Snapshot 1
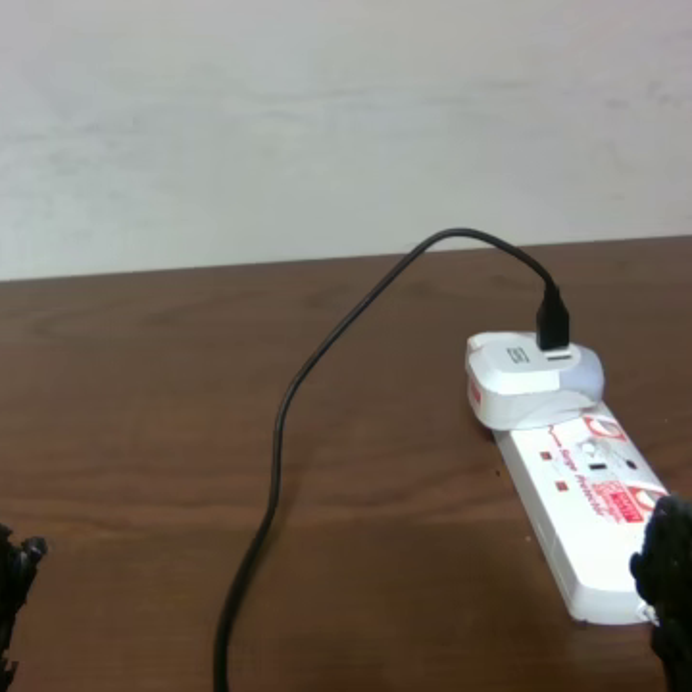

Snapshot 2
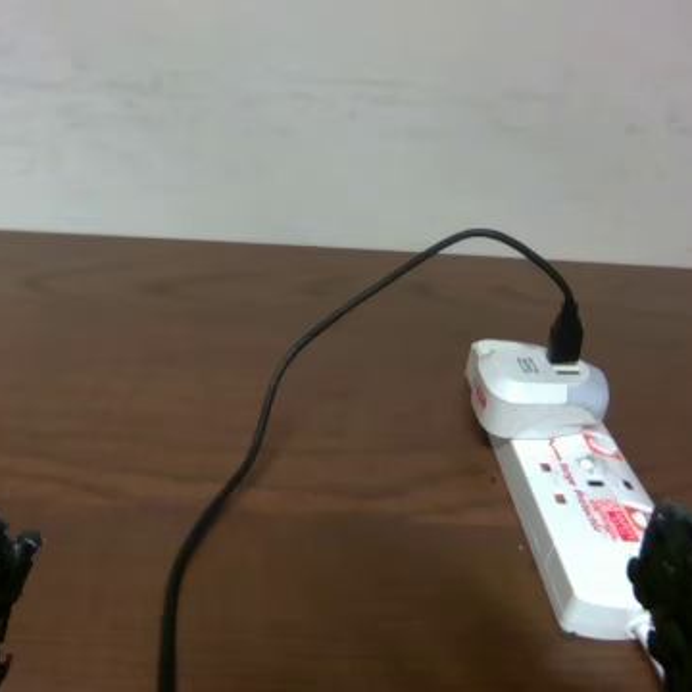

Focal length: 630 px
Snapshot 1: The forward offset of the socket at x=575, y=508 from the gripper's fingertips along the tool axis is 163mm.
